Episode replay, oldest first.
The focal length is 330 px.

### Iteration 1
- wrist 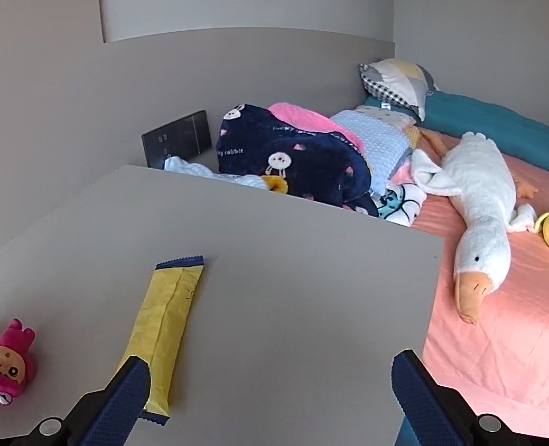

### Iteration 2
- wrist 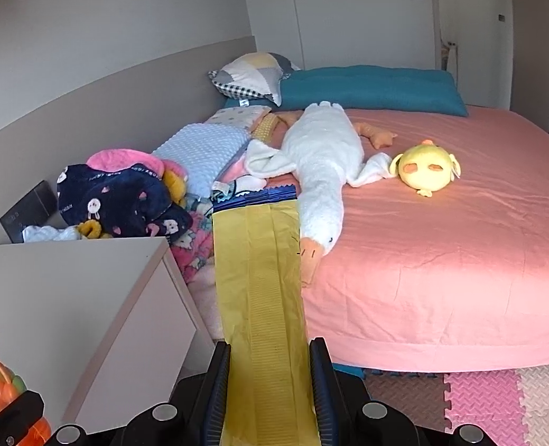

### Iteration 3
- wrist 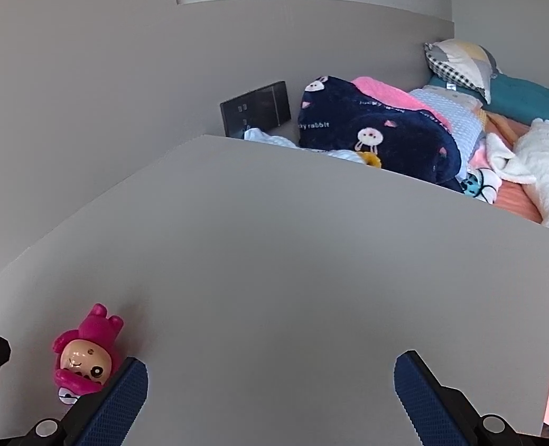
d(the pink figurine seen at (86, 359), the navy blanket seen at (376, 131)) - 19.8 inches
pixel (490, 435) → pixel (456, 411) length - 0.5 inches
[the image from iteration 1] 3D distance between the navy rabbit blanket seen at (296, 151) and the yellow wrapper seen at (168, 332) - 16.8 inches
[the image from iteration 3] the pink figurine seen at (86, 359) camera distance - 5.8 inches
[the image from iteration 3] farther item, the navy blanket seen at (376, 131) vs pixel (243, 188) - the navy blanket seen at (376, 131)
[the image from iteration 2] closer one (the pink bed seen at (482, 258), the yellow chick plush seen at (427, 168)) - the pink bed
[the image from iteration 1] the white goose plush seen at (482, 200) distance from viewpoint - 30.1 inches
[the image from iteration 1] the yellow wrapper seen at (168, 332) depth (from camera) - 7.9 inches
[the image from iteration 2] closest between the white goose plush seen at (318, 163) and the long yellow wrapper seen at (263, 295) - the long yellow wrapper
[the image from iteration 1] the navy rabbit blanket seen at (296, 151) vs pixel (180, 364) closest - pixel (180, 364)
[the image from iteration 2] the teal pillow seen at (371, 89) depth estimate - 65.0 inches
